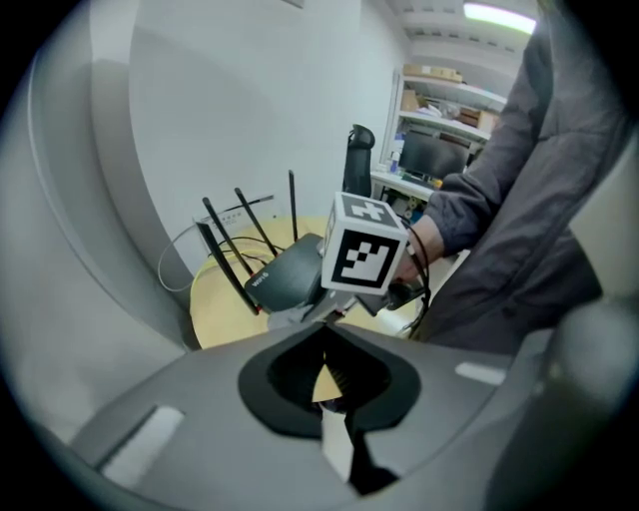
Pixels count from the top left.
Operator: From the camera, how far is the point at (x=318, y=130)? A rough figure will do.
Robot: Roughly 55 cm from the viewpoint.
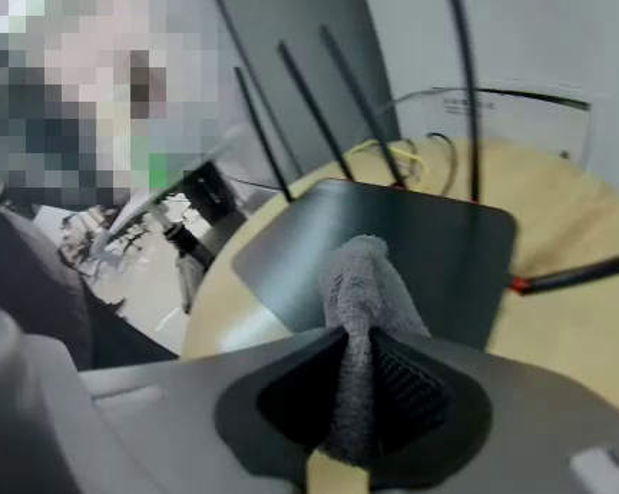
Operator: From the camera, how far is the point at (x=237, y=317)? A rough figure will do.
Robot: Roughly 25 cm from the viewpoint.
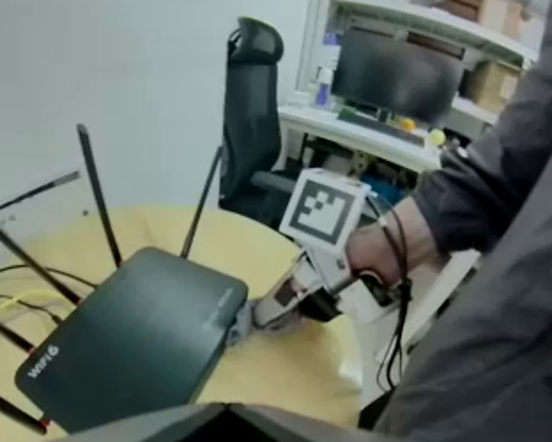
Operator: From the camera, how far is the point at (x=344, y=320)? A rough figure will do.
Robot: Roughly 35 cm from the viewpoint.
